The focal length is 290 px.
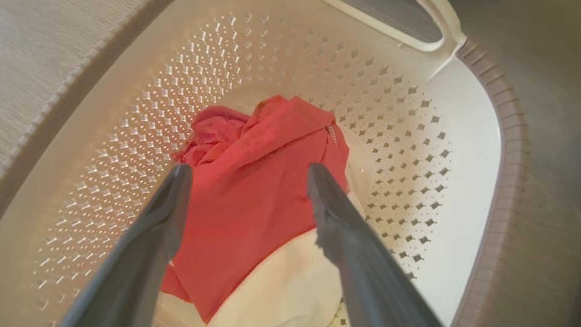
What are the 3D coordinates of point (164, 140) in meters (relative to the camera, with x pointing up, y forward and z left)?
(0.018, 0.226, 0.101)

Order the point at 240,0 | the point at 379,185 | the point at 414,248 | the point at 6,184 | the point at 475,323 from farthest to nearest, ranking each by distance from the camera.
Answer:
1. the point at 379,185
2. the point at 414,248
3. the point at 240,0
4. the point at 475,323
5. the point at 6,184

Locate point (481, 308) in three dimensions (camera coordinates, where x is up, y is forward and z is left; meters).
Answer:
(-0.070, 0.155, -0.092)

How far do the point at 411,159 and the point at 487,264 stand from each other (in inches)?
3.96

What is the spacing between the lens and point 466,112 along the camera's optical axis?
0.637ft

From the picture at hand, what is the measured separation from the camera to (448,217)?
20.1 cm

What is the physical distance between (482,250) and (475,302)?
0.027 m

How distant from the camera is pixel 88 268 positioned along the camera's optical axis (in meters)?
0.200

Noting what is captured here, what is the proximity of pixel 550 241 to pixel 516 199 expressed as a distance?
0.235 m

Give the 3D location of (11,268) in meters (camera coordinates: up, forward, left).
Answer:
(-0.056, 0.139, 0.146)

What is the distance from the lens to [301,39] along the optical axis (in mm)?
216

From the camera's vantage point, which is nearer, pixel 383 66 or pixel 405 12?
pixel 383 66

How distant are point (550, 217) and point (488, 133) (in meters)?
0.236

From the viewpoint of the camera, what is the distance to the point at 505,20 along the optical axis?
388 millimetres

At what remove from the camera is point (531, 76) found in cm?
37.7

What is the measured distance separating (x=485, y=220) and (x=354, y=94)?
0.417 ft

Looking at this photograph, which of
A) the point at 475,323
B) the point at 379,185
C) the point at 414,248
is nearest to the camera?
the point at 475,323

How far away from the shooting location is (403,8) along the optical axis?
36.5 centimetres

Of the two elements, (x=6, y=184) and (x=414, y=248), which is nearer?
(x=6, y=184)

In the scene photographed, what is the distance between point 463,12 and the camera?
0.376m

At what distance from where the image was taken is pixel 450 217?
0.199 m

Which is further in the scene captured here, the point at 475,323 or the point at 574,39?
the point at 574,39

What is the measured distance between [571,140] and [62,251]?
0.518m
